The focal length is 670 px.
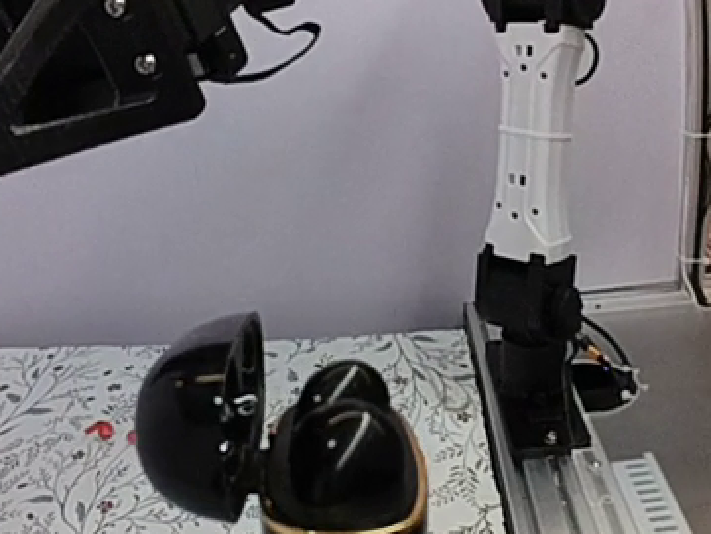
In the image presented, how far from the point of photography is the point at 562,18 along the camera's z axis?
45.9cm

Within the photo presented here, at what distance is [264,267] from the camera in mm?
818

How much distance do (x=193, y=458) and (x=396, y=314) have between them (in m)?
0.755

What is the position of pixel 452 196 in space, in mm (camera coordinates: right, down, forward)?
(113, -82, 775)

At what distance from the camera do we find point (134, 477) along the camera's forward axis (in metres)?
0.550

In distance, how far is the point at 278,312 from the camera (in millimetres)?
839

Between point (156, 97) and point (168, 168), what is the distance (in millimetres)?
606

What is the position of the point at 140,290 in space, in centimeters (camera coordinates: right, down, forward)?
(-27.7, 3.2, 83.8)

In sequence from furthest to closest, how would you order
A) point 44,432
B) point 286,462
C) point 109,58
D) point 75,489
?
1. point 44,432
2. point 75,489
3. point 109,58
4. point 286,462

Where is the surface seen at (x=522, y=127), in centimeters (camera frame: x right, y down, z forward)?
(13.1, -10.8, 50.5)

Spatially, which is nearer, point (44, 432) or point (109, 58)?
point (109, 58)

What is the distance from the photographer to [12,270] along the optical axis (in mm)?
839

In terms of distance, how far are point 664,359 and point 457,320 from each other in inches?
10.62

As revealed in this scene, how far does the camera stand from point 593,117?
0.733 meters

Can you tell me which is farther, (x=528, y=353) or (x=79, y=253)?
(x=79, y=253)

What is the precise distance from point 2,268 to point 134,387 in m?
0.309

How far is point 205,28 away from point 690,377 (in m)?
0.588

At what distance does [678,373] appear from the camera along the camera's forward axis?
0.620 m

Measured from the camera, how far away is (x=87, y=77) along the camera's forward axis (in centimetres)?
21.0

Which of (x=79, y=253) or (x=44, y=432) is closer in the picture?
(x=44, y=432)

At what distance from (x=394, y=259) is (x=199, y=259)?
0.240 meters

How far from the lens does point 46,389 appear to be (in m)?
0.710

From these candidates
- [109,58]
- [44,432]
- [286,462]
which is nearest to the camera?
[286,462]
